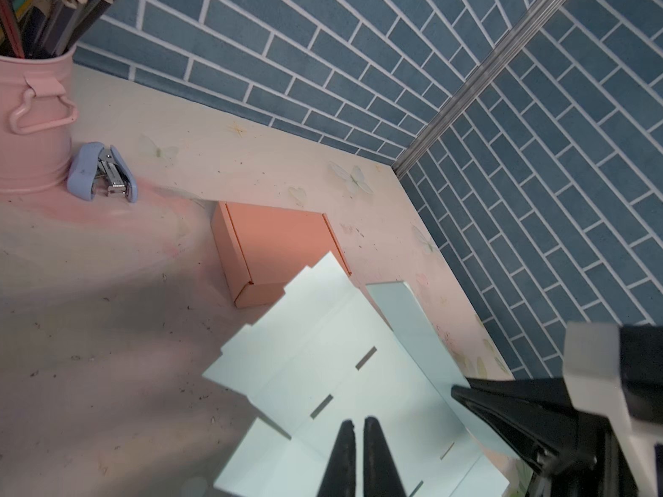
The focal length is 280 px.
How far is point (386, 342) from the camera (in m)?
0.218
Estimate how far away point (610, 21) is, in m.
0.556
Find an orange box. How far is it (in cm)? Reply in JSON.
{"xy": [271, 241], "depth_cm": 33.6}
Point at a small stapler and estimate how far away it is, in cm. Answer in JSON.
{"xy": [99, 162], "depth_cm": 27.9}
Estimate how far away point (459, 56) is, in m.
0.645
